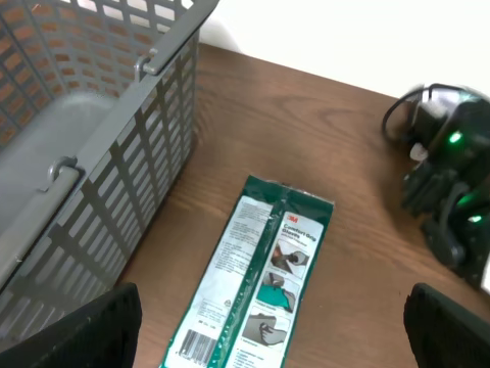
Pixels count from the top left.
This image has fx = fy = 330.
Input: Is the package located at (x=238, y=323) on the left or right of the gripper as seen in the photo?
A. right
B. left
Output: B. left
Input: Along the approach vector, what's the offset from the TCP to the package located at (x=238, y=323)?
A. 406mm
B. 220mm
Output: B. 220mm
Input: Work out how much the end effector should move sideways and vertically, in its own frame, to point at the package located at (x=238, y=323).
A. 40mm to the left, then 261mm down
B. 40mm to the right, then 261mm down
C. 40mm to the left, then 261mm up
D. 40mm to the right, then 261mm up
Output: A. 40mm to the left, then 261mm down
